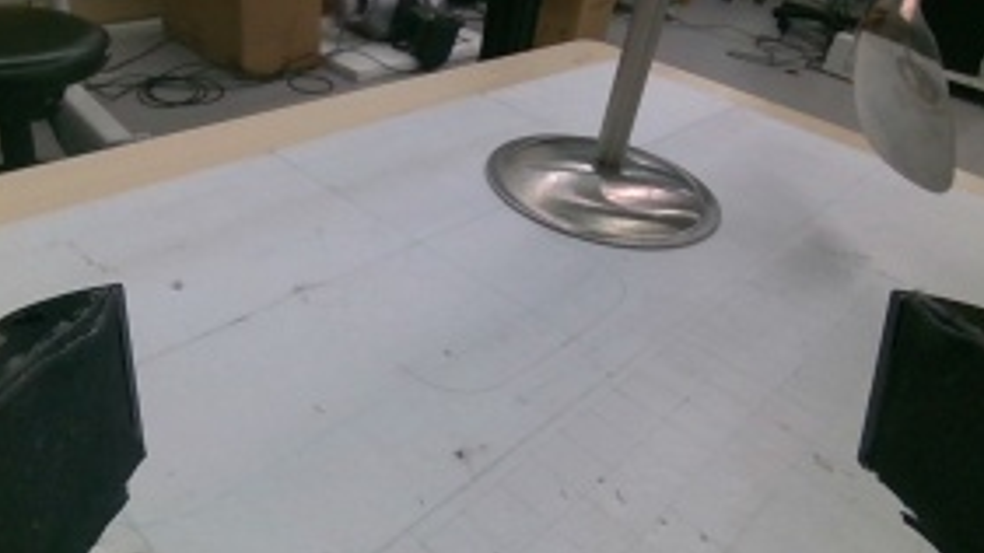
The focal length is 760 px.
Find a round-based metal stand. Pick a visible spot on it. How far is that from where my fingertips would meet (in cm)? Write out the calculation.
Where the fingertips would meet: pixel (488, 326), depth ≈ 11.4 cm
Round-based metal stand: pixel (639, 204), depth ≈ 46.4 cm
Forward = object depth - fingertip depth = 46.4 - 11.4 = 35.0 cm
Right of the fingertips ≈ 12.2 cm
Down from the fingertips ≈ -5.1 cm
Total distance = √(forward² + right² + down²) = √(35.0² + 12.2² + (-5.1)²) = 37.4 cm
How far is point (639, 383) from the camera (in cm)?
33.2
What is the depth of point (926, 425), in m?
0.080
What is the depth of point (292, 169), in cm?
46.0
